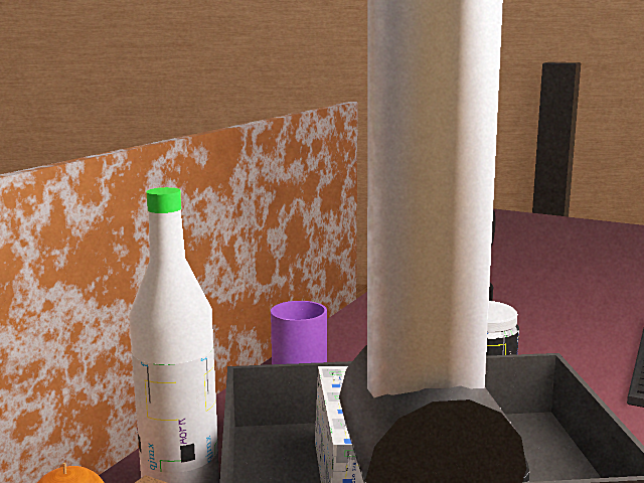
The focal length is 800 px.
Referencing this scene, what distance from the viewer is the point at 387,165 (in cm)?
48.2

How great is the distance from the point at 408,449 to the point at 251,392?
16.56 inches

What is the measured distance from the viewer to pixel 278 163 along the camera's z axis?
1.738 m

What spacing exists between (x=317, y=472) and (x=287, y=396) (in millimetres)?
111

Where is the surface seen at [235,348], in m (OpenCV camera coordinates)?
(-0.181, 0.226, 1.683)

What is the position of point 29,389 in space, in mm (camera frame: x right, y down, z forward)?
(-438, 222, 1195)

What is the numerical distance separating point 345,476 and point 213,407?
0.479 ft

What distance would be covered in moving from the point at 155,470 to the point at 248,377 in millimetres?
170

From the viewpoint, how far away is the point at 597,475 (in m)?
0.805

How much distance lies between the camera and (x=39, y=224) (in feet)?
3.844

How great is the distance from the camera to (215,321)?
1.604 m

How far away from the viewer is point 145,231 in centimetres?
138.1

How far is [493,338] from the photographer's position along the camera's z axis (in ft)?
3.065

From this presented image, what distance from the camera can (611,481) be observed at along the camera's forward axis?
0.667 metres

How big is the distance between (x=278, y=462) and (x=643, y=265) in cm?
93.8

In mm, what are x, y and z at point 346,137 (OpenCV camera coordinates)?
(62, -263, 2012)

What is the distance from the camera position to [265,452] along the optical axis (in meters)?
0.851

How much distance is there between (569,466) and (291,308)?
41.9 cm
